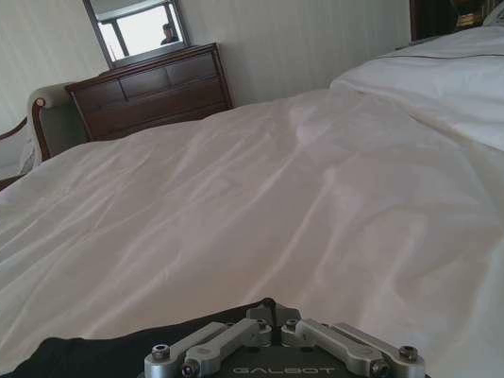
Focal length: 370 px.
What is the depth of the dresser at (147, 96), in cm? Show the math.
Real size ≈ 111.6 cm
Edges: (80, 116), (224, 75)
Size in the image = √((224 - 80)² + (116 - 75)²) = 150 px
Depth = focal length · real size / size in the image = 370 · 111.6 / 150 = 275.3 cm
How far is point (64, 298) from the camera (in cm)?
42.7
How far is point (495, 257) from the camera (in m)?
0.305
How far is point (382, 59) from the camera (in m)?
1.089
